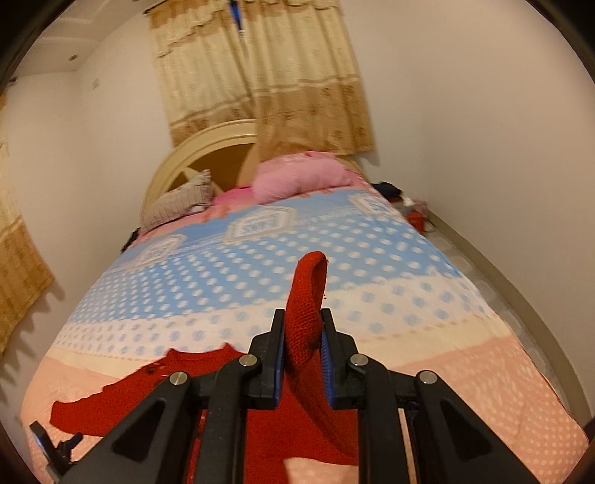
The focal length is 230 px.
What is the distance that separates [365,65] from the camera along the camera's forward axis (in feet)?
3.928

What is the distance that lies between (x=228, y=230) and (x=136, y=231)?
52.66 inches

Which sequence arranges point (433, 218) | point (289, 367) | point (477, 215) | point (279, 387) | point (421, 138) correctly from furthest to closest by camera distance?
point (433, 218)
point (421, 138)
point (477, 215)
point (289, 367)
point (279, 387)

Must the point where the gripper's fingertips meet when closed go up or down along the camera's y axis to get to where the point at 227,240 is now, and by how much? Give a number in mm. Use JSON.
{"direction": "up", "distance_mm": 105}

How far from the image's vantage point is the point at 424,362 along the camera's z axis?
321 millimetres

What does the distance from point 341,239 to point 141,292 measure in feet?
2.472

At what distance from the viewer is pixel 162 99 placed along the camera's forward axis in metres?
1.238

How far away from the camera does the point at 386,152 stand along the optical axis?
1.558 metres

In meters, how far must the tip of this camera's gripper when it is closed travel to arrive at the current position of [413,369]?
0.305

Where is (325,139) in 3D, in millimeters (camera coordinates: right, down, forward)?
(176, -817, 1451)

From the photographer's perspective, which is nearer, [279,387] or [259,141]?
[279,387]

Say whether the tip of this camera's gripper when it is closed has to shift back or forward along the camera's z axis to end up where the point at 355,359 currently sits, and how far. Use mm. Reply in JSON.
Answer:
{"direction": "back", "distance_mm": 54}

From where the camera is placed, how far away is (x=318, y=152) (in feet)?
4.733

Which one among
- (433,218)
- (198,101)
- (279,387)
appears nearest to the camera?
(279,387)

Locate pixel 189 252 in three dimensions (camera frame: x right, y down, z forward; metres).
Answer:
(-0.469, -0.019, 0.899)

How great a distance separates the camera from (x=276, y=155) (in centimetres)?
149.4

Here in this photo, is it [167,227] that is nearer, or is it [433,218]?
[167,227]

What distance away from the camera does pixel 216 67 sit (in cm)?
116.2

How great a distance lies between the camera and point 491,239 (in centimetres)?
104.3

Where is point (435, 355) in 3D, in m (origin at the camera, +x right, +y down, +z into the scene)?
(0.237, 0.172, 0.326)

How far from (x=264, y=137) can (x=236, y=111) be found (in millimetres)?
320

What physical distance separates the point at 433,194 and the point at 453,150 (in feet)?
1.666

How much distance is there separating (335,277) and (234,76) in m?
1.575

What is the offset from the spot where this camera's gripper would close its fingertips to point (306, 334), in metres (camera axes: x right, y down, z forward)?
(0.002, -0.002, -0.031)

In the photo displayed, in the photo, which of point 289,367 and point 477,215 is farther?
point 477,215

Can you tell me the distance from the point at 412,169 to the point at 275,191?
1195 millimetres

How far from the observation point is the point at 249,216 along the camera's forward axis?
1.085 metres
